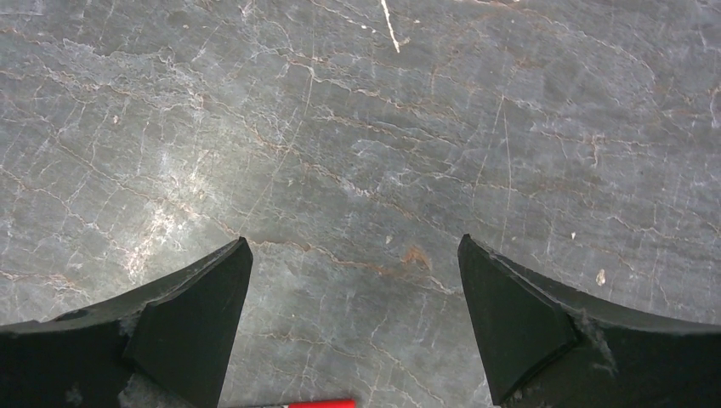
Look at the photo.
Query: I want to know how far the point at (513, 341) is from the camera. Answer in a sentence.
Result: The depth is 0.095 metres.
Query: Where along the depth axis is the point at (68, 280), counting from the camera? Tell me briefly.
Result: Around 0.231 metres.
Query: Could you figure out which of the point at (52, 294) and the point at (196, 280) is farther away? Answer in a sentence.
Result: My answer is the point at (52, 294).
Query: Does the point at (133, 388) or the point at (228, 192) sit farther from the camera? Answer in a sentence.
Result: It's the point at (228, 192).
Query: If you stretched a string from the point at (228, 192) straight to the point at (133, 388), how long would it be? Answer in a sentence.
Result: That's roughly 0.174 metres.
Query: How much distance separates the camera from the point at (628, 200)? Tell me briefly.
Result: Roughly 0.243 metres.
